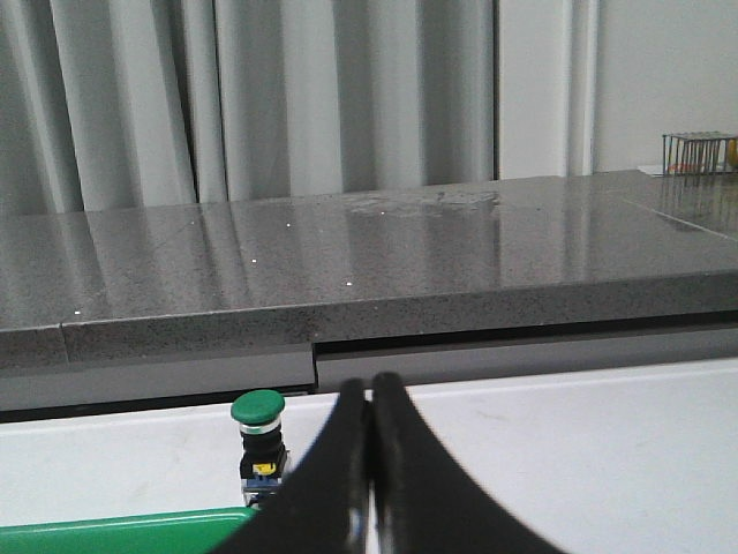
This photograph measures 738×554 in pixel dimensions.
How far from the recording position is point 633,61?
1072mm

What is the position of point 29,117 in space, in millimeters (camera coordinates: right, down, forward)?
(-633, -276, 1080)

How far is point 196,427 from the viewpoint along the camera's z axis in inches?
20.47

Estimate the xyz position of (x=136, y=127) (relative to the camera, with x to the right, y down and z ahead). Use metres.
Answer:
(-0.432, -0.257, 1.080)

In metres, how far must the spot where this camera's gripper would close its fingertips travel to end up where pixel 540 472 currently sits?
0.358

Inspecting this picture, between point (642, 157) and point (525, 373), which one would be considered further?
point (642, 157)

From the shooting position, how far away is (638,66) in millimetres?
1075

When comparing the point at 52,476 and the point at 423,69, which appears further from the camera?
the point at 423,69

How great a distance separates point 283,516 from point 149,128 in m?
1.122

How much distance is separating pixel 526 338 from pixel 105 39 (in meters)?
0.936

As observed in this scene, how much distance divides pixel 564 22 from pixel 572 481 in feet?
2.920

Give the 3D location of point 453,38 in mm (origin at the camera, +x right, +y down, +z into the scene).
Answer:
(166, -422, 1073)

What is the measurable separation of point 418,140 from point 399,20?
21.6 centimetres

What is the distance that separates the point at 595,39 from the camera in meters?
1.045

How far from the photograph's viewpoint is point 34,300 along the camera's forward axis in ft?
1.972

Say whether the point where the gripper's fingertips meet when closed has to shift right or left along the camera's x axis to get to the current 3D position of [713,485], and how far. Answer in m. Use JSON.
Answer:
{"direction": "right", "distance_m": 0.242}

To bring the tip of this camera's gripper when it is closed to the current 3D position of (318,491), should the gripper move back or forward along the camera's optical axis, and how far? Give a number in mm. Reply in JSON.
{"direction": "back", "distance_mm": 43}

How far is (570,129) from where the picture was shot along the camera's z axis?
1.103 metres

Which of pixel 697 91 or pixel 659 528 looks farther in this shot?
pixel 697 91

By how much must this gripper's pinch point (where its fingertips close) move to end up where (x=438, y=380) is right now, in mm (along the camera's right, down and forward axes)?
(70, 84, 451)

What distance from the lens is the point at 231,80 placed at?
1047 millimetres

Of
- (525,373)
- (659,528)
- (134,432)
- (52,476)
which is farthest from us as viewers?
(525,373)

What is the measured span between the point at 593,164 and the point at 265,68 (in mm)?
662

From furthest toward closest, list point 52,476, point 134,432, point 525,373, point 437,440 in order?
point 525,373 > point 134,432 > point 52,476 > point 437,440

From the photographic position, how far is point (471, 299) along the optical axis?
529 millimetres

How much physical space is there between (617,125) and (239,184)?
743 millimetres

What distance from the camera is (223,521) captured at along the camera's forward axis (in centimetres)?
36.8
